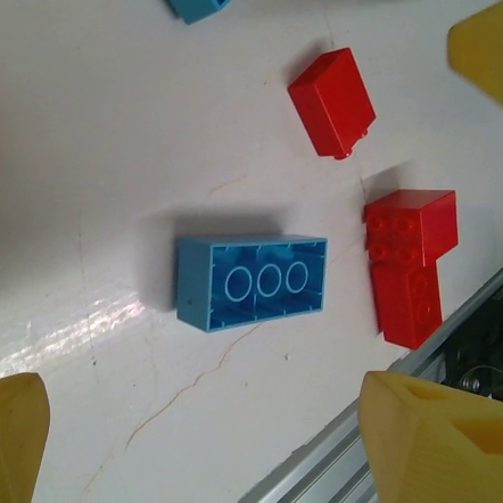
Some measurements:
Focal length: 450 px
Prompt: A point one quarter of the way from the upturned blue lego at [254, 281] toward the red L-shaped lego at [411, 258] lies on which side of the upturned blue lego at [254, 281], right or left?
Response: right

Prompt: Which side of the upturned blue lego at [254, 281], left or right, should a spoon go if it must sit between the upturned blue lego at [254, 281] and the red L-shaped lego at [411, 258] in the picture?
Response: right

